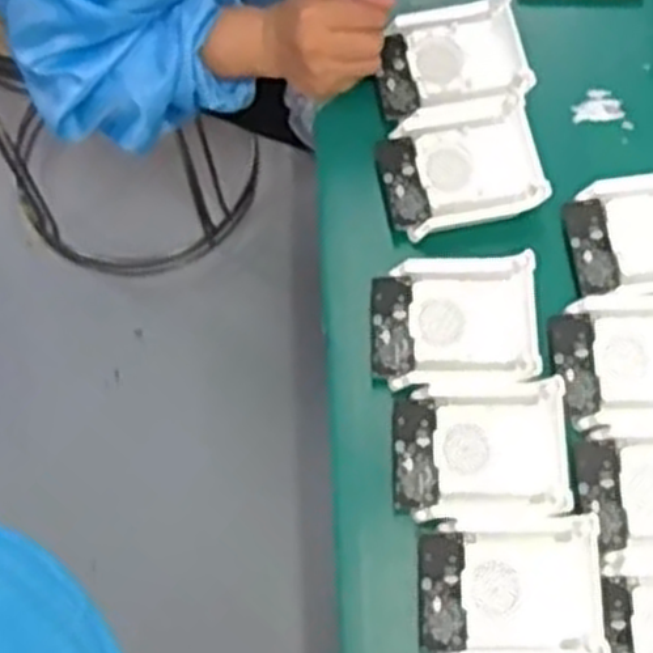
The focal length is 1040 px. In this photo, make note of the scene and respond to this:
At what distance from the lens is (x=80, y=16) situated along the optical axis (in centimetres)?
77.0

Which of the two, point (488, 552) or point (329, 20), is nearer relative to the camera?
point (488, 552)

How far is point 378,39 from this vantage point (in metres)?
0.773

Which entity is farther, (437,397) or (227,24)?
(227,24)

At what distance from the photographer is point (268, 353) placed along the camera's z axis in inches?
61.07

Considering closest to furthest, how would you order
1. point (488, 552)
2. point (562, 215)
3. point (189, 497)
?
point (488, 552), point (562, 215), point (189, 497)

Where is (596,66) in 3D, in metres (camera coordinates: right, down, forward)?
(0.213, -0.206, 0.814)

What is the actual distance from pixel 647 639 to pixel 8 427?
1.120m

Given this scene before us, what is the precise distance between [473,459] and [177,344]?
96.6cm

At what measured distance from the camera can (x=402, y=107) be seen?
30.76 inches

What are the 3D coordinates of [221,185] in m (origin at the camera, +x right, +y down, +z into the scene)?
(-0.154, -0.210, 1.566)

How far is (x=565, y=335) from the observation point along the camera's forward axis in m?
0.718

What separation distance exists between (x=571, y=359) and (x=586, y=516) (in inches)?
4.54

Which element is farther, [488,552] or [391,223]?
[391,223]

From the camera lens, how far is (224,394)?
1550 mm

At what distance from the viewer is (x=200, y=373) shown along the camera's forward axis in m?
1.565

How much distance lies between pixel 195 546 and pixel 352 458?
0.823m

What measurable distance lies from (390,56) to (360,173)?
0.096 m

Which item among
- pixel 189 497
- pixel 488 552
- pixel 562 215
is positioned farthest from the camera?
pixel 189 497

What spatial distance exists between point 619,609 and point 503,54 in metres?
0.408

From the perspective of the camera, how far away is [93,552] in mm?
1503

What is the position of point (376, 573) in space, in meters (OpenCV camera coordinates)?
(0.033, 0.163, 0.687)

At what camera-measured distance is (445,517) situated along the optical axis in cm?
67.3
